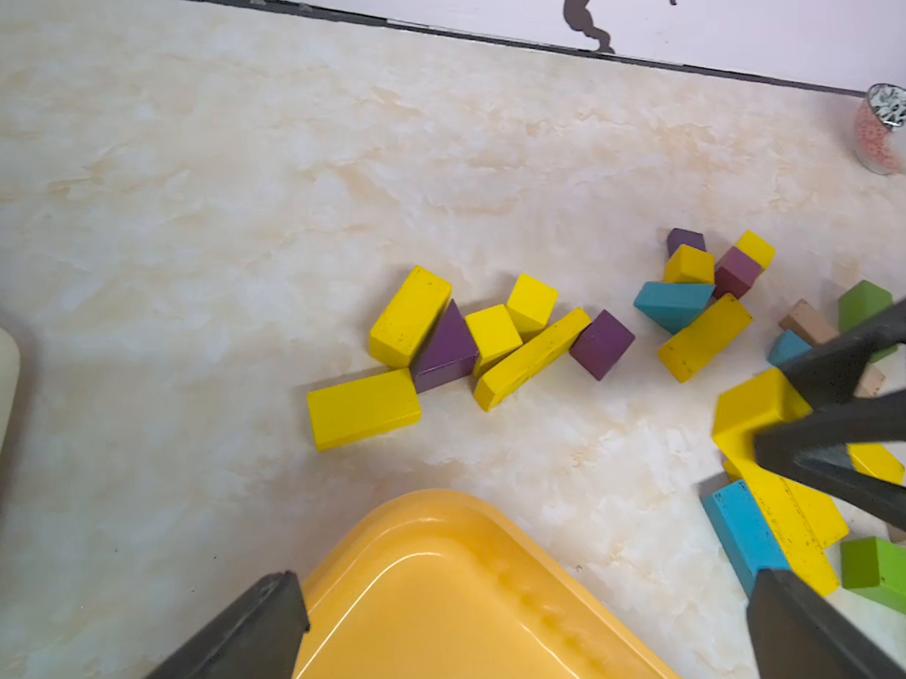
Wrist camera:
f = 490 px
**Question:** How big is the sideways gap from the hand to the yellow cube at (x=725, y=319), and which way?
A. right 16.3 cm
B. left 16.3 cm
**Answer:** A.

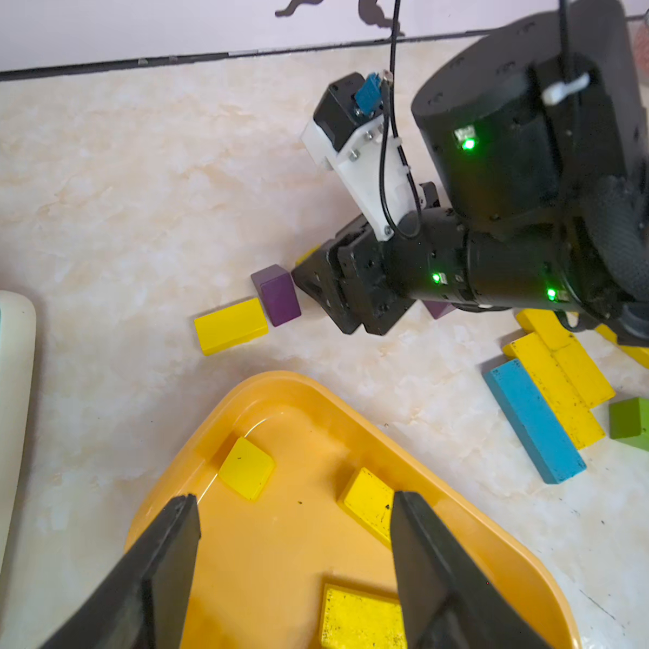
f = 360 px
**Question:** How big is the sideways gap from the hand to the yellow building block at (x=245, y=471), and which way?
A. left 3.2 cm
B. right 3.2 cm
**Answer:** A.

